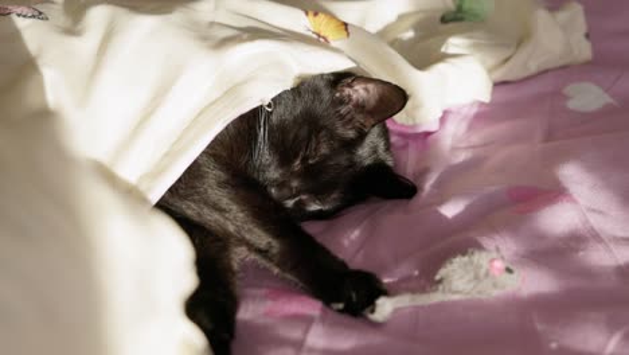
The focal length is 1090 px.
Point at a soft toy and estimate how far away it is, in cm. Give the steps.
Position in the image: (456, 283)
Opposite edges: (367, 312), (511, 266)
Apparent size = sqrt((511 - 367)^2 + (312 - 266)^2) = 151 px
Physical size ≈ 12.0 cm
Distance = focal length * physical size / apparent size = 1090 * 12.0 / 151 = 86.6 cm
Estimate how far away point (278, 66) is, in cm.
90.9
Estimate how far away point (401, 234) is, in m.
0.943
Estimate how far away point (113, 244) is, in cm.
79.4
